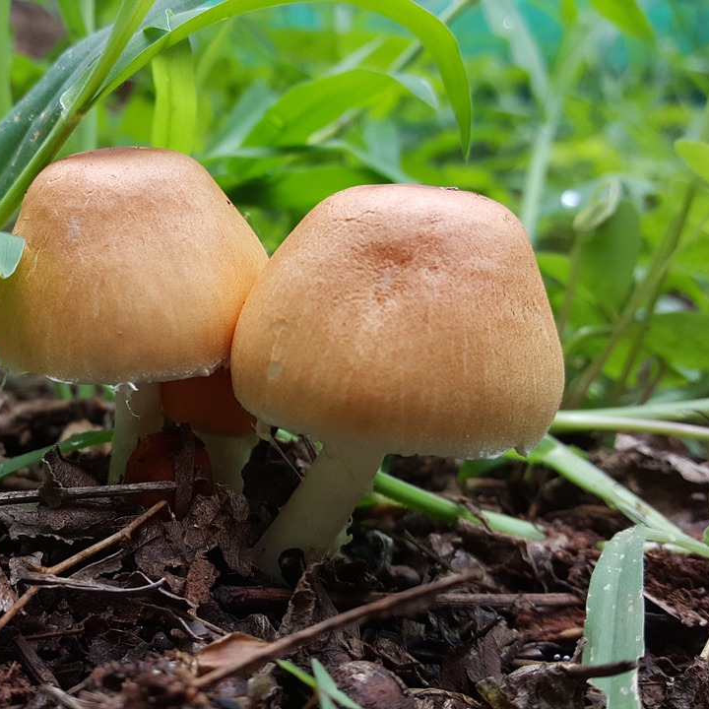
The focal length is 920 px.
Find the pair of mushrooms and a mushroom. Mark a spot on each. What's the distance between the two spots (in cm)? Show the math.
Pair of mushrooms: pixel (285, 324), depth ≈ 9.2 cm
Mushroom: pixel (394, 344), depth ≈ 8.8 cm
Difference in the image plane ≈ 1.0 cm
Depth difference = 9.2 - 8.8 = 0.4 cm
Total distance = √(difference in the image plane² + depth difference²) = √(1.0² + 0.4²) = 1.1 cm
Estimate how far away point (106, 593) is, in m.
0.093
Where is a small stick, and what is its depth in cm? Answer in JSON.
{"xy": [330, 624], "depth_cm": 7.7}
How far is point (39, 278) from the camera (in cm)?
9.7
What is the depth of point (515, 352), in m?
0.091
